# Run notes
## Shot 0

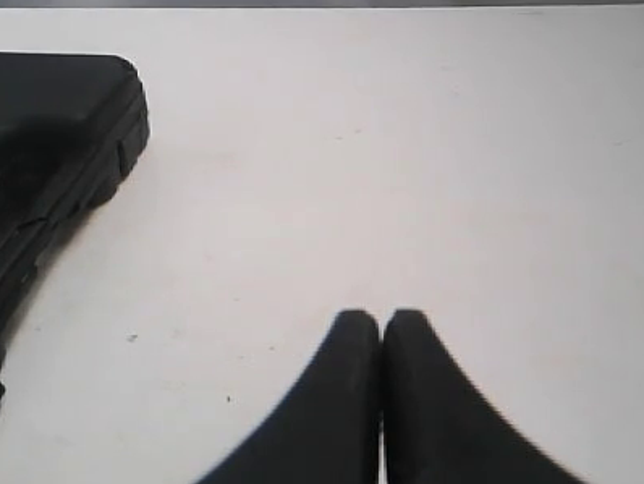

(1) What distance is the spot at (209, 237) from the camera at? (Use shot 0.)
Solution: about 427 millimeters
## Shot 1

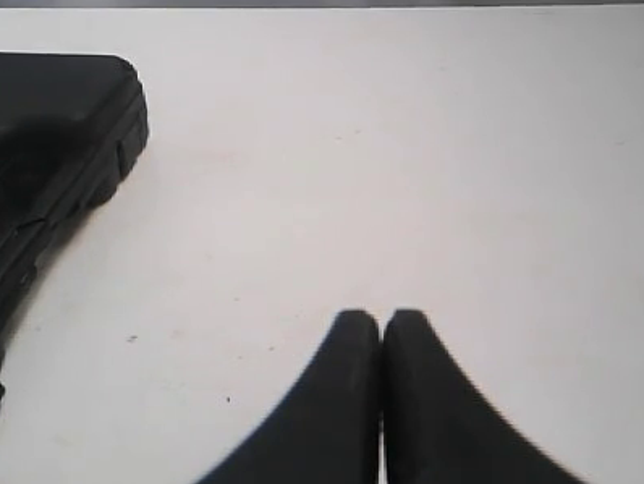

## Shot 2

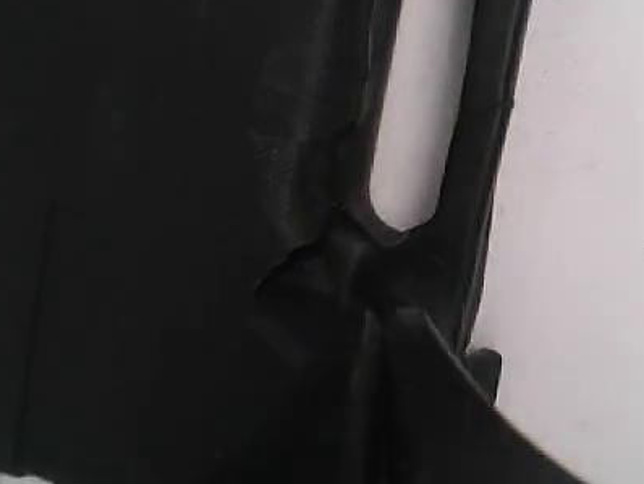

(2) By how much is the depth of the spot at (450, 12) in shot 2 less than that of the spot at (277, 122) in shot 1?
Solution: 277 millimeters
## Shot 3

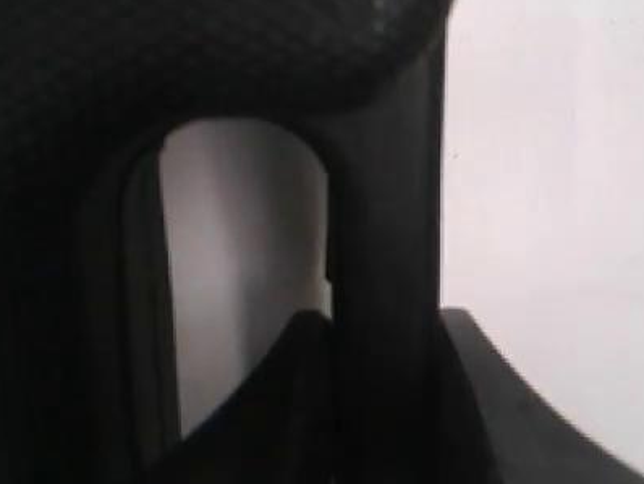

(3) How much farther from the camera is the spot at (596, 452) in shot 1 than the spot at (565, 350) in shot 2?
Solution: 68 millimeters
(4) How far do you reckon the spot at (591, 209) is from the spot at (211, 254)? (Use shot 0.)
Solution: about 205 millimeters
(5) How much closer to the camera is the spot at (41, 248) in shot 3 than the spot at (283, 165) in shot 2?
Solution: 111 millimeters
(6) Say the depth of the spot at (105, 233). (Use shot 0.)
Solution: about 434 millimeters
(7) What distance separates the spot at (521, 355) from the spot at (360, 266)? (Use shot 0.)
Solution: about 94 millimeters
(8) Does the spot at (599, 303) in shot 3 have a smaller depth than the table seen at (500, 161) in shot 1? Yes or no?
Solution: yes
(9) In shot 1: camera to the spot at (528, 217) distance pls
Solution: about 426 millimeters
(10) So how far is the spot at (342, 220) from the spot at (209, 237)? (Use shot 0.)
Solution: about 71 millimeters
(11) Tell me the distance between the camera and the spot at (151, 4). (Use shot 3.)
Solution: about 78 millimeters
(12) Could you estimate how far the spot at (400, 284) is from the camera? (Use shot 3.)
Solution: about 97 millimeters
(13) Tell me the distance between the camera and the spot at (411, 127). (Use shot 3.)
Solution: about 91 millimeters
